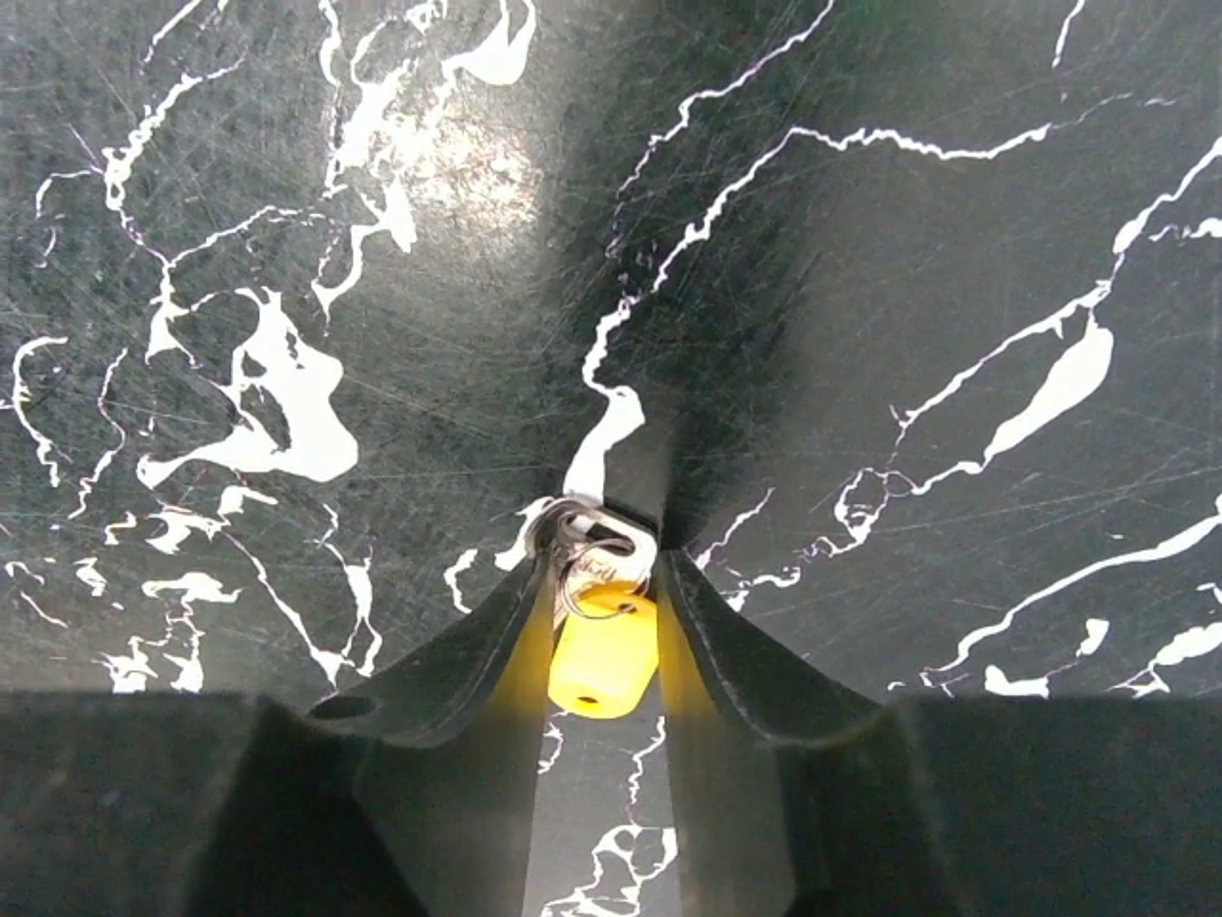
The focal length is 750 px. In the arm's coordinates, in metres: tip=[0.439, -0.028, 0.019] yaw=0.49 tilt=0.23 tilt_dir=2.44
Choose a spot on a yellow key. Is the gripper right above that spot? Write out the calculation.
Yellow key: pixel (604, 663)
Spot straight below the gripper: (604, 563)
Gap right in the picture ≈ 0.000 m
Gap up in the picture ≈ -0.028 m
Picture right, in the arm's axes = (cos(yaw), sin(yaw)) = (cos(0.49), sin(0.49)) = (0.882, 0.471)
Picture up, in the arm's axes = (-sin(yaw), cos(yaw)) = (-0.471, 0.882)
Move = gap right × picture right + gap up × picture up = 0.000 × (0.882, 0.471) + (-0.028) × (-0.471, 0.882) = (0.013, -0.025) m
Goal = tip + move = (0.439, -0.028) + (0.013, -0.025) = (0.452, -0.053) m
Distance to move = √(0.013² + (-0.025)²) = 0.028 m
Lined up (within 0.02 m)? 0.028 ≥ 0.02, so no
